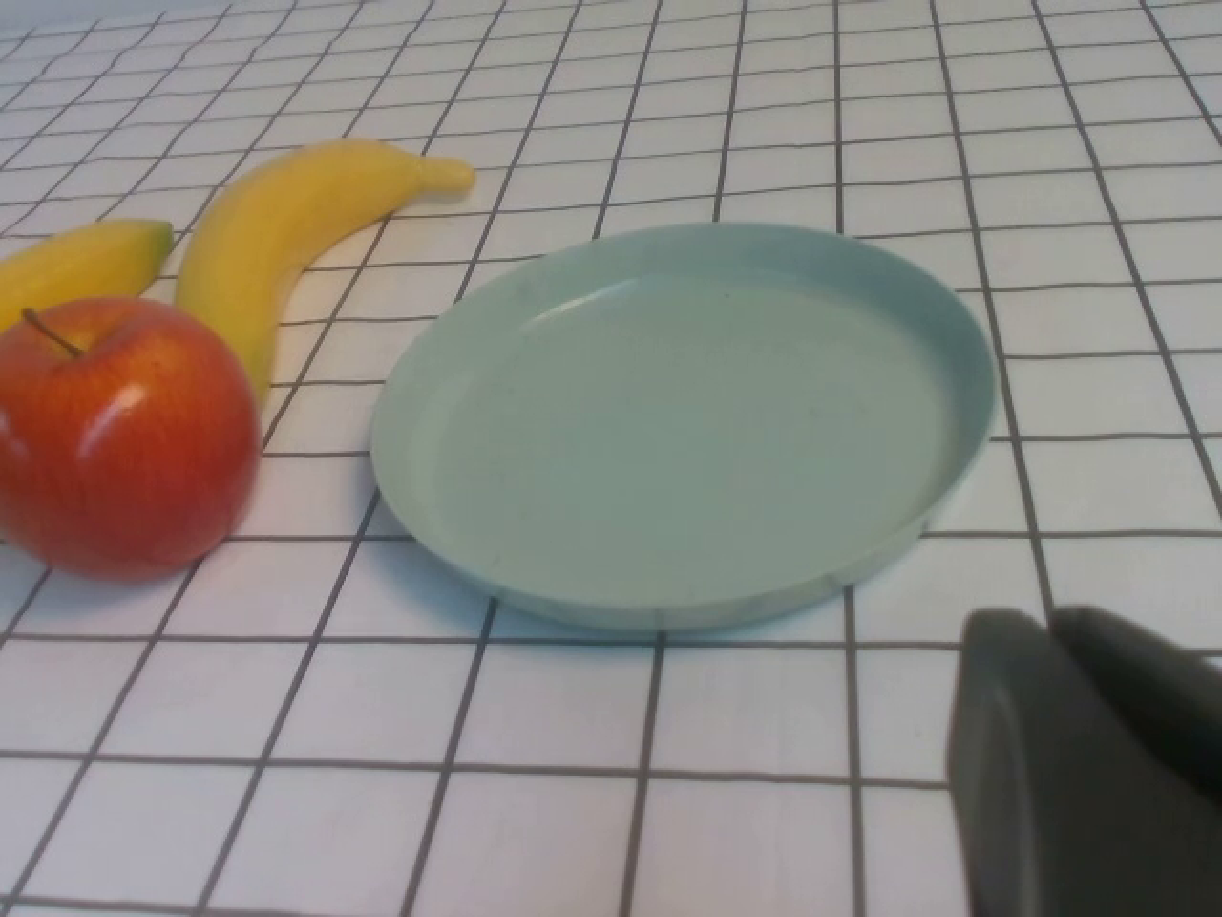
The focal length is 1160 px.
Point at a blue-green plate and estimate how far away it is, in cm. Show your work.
Location: (688, 419)
Opposite edges: (370, 453), (994, 404)
Apparent size = √((994 − 370)² + (453 − 404)²) = 626 px
Actual size ≈ 18.6 cm
Distance from the camera = focal length × actual size / apparent size = 1160 × 18.6 / 626 = 34.5 cm
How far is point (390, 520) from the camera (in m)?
0.357
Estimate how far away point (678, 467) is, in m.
0.353
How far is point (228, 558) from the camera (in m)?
0.354
